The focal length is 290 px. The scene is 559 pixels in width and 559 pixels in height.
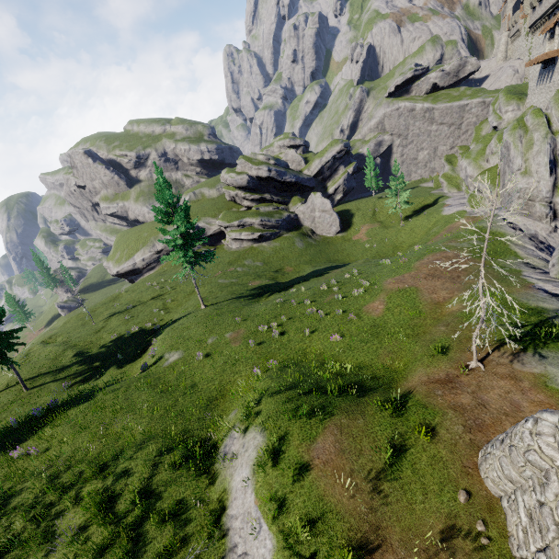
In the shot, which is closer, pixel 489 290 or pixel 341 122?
pixel 489 290

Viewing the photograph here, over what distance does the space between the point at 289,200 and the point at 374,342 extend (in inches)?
1884

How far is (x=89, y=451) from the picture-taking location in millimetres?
15689

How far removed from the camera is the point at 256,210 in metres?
57.2

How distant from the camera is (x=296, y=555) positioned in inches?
343

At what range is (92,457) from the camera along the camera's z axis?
15.3m

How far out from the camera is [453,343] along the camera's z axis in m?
15.2

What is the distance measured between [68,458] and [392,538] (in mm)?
16530

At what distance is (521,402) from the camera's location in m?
11.1

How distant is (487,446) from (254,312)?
21.0 metres

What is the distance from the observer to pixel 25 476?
15.7 m

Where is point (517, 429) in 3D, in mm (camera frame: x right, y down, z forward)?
(6237, 3939, 7809)

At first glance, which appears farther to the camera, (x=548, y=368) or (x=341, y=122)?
(x=341, y=122)

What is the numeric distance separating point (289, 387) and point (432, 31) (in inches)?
3989

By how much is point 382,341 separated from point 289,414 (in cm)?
838

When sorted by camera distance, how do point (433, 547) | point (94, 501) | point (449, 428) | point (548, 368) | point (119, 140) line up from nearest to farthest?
point (433, 547) → point (449, 428) → point (548, 368) → point (94, 501) → point (119, 140)

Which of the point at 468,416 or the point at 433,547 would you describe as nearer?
the point at 433,547

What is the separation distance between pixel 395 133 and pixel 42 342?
7768 centimetres

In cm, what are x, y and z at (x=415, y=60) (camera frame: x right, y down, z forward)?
(3424, -5544, 7352)

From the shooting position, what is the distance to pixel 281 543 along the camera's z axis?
9.11m

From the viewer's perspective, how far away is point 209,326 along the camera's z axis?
1067 inches

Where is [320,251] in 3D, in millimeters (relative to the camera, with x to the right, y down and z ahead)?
(7099, -4915, 51075)

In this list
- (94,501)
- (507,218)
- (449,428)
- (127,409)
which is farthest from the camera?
(507,218)
